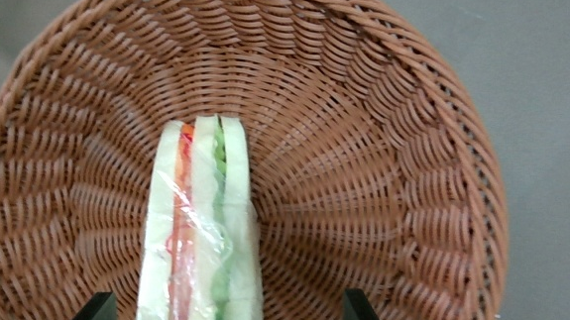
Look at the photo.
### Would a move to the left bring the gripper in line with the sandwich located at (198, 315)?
yes

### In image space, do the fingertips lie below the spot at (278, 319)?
no

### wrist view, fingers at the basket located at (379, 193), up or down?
up

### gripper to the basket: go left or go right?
right

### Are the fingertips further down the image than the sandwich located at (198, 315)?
no

